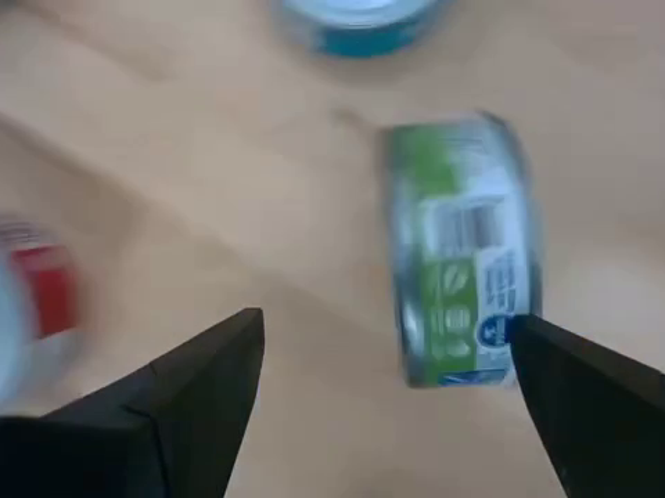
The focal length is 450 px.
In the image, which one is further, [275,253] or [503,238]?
[275,253]

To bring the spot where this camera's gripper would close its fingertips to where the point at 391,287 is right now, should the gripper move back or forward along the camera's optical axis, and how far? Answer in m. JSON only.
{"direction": "forward", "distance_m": 0.083}

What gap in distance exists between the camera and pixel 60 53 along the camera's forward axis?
0.193 metres

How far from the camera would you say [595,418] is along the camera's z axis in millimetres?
75

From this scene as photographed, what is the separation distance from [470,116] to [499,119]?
0.040 feet

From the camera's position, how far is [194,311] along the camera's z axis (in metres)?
0.199

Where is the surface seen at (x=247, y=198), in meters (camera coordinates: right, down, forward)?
(-0.036, -0.021, 0.193)

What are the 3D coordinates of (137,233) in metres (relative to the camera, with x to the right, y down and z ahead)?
(-0.084, -0.007, 0.197)

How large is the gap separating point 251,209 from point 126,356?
0.087 m

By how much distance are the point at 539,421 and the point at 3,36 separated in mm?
244

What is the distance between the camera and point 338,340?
19.5cm

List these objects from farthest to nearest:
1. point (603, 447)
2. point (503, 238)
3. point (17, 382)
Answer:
point (17, 382), point (503, 238), point (603, 447)

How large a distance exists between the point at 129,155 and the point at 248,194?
0.054 meters

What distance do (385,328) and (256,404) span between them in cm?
6.7

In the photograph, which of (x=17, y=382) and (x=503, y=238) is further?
(x=17, y=382)

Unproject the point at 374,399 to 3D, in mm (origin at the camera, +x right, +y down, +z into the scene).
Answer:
(19, 66, 196)

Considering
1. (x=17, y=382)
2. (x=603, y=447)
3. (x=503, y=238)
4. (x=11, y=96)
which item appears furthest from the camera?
(x=11, y=96)

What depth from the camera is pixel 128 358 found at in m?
0.203

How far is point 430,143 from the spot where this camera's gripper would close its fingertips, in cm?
4.9

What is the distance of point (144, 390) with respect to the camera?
0.065m

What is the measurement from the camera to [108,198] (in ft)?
0.646

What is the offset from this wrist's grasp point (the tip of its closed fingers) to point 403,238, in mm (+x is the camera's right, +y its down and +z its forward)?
(2, -22, 2)

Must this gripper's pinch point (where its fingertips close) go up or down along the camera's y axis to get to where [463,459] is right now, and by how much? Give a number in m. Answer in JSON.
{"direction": "down", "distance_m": 0.075}

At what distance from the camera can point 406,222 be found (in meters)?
0.110

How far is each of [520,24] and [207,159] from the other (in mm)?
141

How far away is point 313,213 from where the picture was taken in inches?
7.53

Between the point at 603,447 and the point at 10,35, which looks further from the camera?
the point at 10,35
